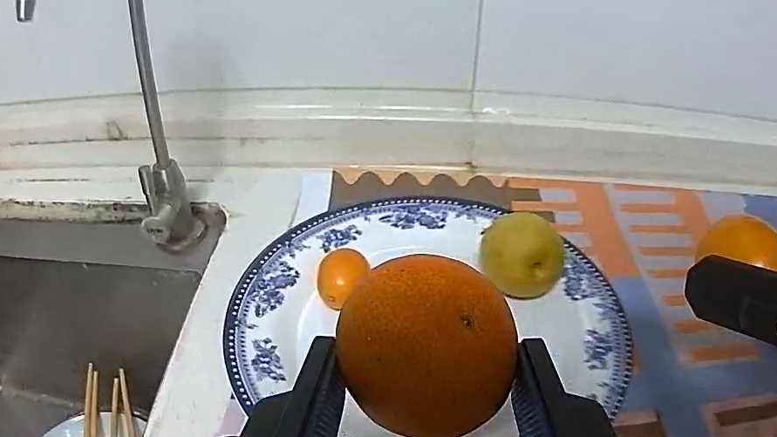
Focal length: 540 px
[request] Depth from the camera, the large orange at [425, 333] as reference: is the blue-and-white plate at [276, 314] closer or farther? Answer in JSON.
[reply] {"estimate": "farther"}
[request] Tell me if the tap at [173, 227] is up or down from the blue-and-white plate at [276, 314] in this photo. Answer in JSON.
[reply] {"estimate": "up"}
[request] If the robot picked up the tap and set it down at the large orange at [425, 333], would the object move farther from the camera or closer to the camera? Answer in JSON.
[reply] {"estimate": "closer"}
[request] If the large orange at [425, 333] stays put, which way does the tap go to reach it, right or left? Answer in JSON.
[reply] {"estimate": "right"}
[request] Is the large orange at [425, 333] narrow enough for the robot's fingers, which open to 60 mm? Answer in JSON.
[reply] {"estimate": true}
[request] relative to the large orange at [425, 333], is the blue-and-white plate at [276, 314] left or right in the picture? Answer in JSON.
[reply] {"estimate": "left"}
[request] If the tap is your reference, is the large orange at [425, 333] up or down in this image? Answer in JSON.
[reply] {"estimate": "down"}
